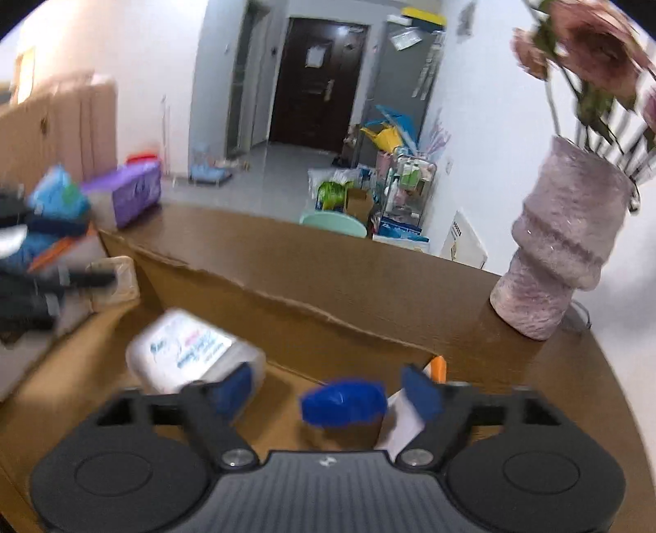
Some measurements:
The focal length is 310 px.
pixel <289, 193> vs pixel <505, 289> nearer: Pixel <505, 289>
camera distance difference pixel <90, 138> vs pixel <297, 449>: 13.5 cm
pixel <147, 222> depth estimate: 39.1 cm
3D distance between pixel <465, 173> and pixel <147, 222>: 130.9 cm
pixel <387, 380> z-depth: 21.0 cm
camera depth of pixel <465, 173>: 122.3 cm
